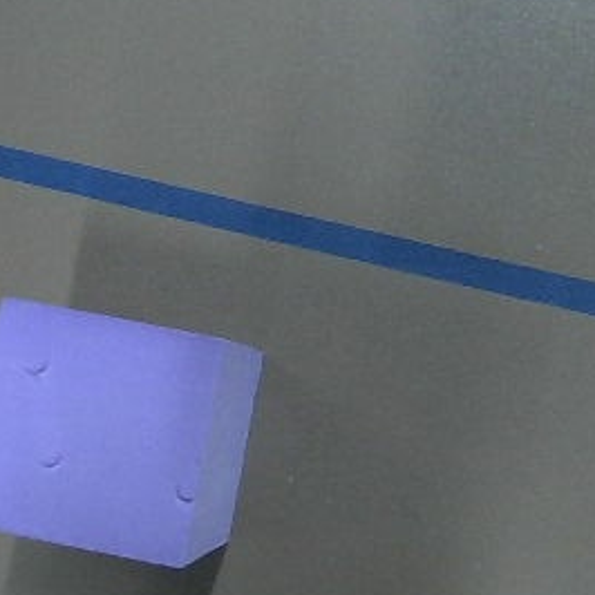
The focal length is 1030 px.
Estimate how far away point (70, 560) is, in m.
0.327
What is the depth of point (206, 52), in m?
0.329
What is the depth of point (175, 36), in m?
0.330
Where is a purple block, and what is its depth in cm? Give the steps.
Pixel: (115, 421)
Edge pixels: (87, 549), (133, 324)
Size in pixels = sqrt((133 - 87)^2 + (549 - 324)^2) = 230 px
Actual size: about 5.9 cm
Distance = focal length * actual size / size in pixels = 1030 * 5.9 / 230 = 26.4 cm
